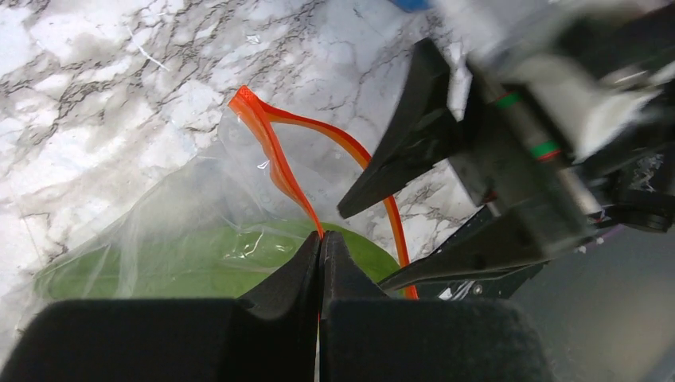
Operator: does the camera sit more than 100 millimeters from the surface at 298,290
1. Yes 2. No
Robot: 2.
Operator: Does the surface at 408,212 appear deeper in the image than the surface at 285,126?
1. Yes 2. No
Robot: 1.
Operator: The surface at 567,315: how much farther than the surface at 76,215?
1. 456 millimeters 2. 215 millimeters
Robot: 2.
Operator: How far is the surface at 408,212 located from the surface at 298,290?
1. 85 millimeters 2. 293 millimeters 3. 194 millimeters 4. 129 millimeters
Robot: 2.
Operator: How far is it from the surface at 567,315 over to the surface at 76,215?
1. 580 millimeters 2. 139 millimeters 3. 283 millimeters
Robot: 1.
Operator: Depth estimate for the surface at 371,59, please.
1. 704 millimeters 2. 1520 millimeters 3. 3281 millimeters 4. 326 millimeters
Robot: 4.
